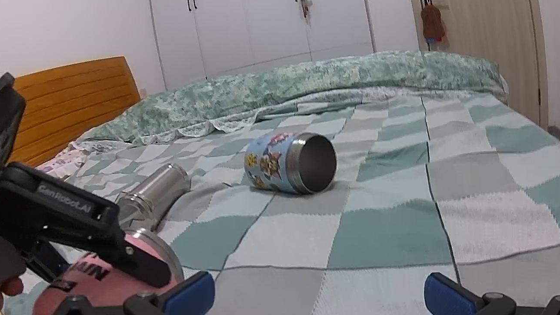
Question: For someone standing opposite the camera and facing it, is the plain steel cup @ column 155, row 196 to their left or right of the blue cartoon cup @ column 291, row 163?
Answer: right

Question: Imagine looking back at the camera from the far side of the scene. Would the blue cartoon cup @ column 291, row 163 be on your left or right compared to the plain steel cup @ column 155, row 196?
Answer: left

